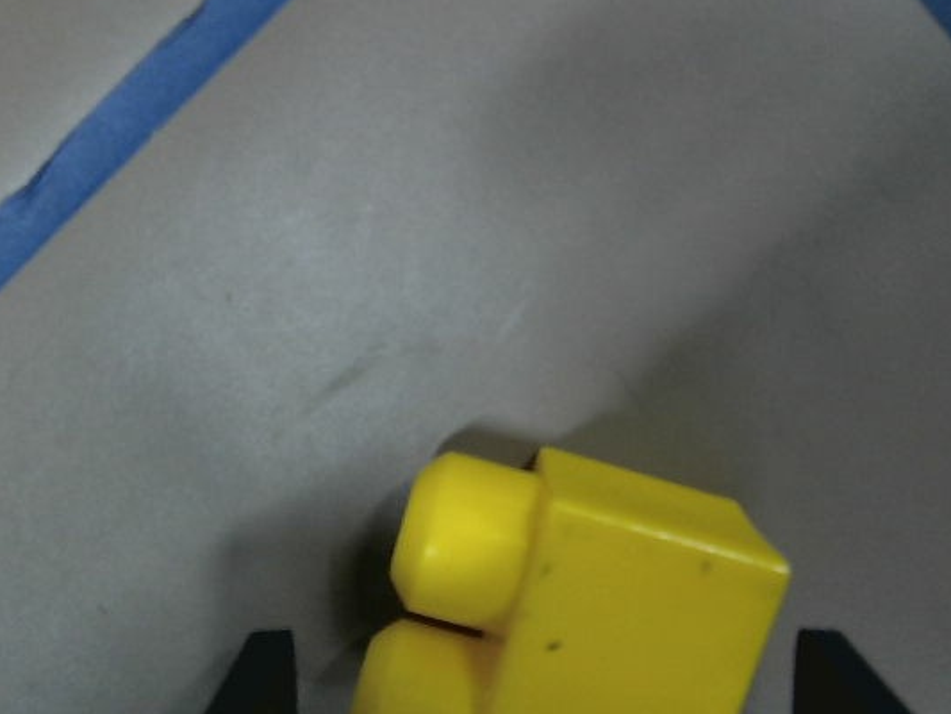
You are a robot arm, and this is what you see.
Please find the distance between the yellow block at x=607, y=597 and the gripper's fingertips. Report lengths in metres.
Around 0.044 metres.
